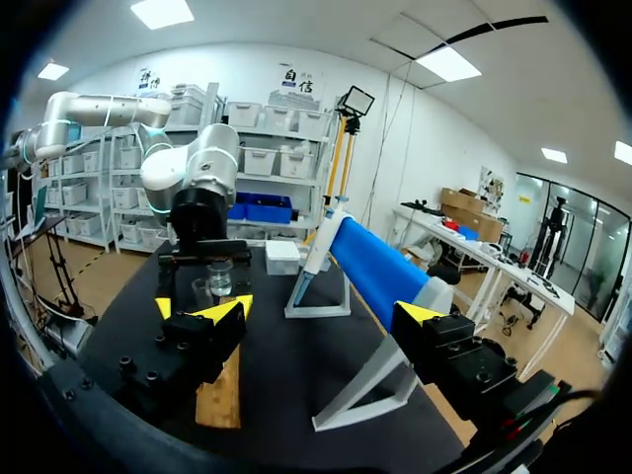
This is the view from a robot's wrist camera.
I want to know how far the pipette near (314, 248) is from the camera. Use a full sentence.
The pipette near (314, 248) appears at a camera distance of 35.3 centimeters.
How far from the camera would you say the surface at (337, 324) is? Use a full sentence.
In camera coordinates, the surface at (337, 324) has a depth of 46.0 centimeters.
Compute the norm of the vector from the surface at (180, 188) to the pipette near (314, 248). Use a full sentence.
Between the surface at (180, 188) and the pipette near (314, 248), the distance is 28.6 centimeters.
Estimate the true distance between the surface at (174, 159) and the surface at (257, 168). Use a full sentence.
The surface at (174, 159) and the surface at (257, 168) sit about 145.7 centimeters from each other.
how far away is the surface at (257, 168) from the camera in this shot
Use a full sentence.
In camera coordinates, the surface at (257, 168) has a depth of 167.7 centimeters.
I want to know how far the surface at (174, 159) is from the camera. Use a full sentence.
The range from the camera to the surface at (174, 159) is 30.3 centimeters.
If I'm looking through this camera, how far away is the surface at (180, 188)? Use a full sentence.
The surface at (180, 188) appears at a camera distance of 33.2 centimeters.
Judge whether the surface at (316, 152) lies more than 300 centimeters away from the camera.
no
